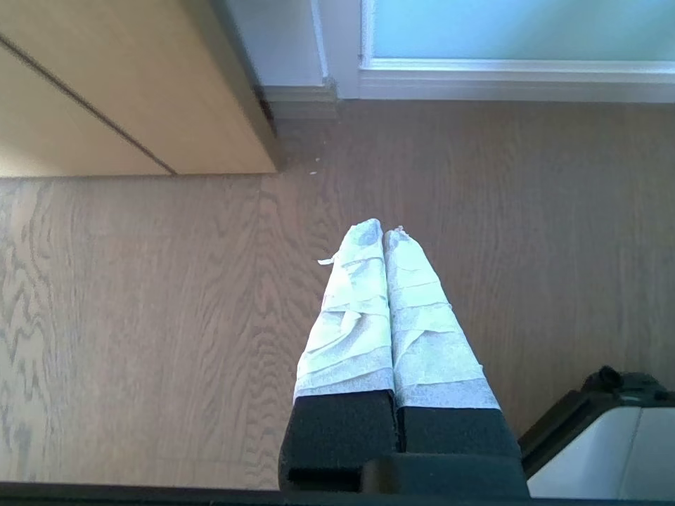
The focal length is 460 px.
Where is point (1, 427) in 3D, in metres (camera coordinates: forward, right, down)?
(0.657, -0.487, 0.254)

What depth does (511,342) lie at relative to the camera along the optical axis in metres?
0.660

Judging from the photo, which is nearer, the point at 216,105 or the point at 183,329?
the point at 216,105

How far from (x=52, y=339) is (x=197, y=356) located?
219 millimetres

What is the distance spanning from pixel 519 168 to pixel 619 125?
17.0cm

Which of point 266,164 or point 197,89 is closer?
point 197,89

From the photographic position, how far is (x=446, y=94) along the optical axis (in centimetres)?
70.7

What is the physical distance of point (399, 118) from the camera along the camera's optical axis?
71.8 centimetres

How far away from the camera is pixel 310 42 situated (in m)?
0.563

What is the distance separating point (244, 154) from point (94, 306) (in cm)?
32.2

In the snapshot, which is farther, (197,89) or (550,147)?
(550,147)

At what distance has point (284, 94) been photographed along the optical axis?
664 mm

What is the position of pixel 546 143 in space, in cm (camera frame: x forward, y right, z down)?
(70.6, 31.9, -16.7)

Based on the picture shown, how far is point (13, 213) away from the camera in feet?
2.293

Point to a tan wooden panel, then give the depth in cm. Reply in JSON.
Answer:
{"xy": [95, 92], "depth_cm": 44.9}

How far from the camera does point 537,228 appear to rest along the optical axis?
686 mm

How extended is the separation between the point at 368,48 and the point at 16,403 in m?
0.710

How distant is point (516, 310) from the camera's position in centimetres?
66.8
